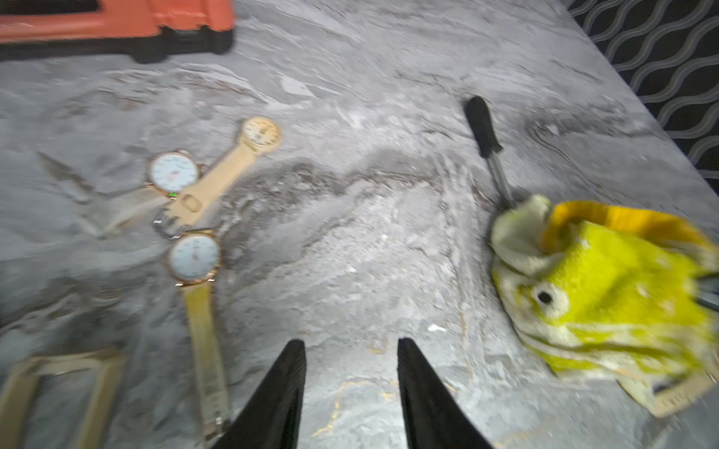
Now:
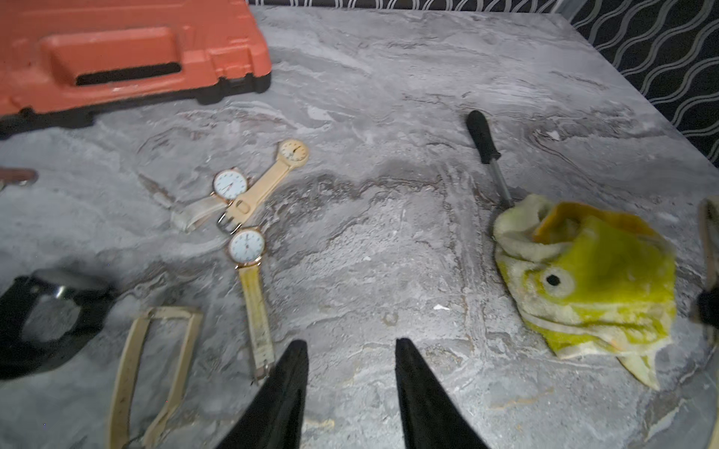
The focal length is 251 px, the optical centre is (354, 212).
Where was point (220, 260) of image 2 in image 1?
[156, 275]
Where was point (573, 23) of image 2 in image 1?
[570, 9]
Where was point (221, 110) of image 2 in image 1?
[165, 73]
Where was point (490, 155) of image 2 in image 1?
[490, 148]
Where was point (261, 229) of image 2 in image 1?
[215, 233]
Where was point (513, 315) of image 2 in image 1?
[512, 335]
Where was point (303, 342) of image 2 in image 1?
on the gripper
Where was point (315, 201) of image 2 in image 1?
[289, 197]
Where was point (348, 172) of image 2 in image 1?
[330, 161]
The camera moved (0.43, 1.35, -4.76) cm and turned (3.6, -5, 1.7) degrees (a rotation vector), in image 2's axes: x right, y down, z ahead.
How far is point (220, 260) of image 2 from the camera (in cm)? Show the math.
Match in image 1: (156, 275)
Lens distortion: small
Without the rotation = (156, 275) rotated by (-3.6, 5, -1.7) degrees = (188, 293)
Parallax in y = 293 − 260 = 33 px
Pixels from centre = 293 − 212 = 81 px
Depth = (focal length × move down − pixels from centre × move ahead) / parallax = (251 × 1.35 − 81 × (-4.76)) / 33 = (338.85 − (-385.56)) / 33 = 724.41 / 33 = 22.0 cm
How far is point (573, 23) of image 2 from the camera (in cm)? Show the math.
Match in image 1: (570, 9)
Lens distortion: small, but non-square pixels can throw off triangulation
Estimated depth ≈ 63.2 cm
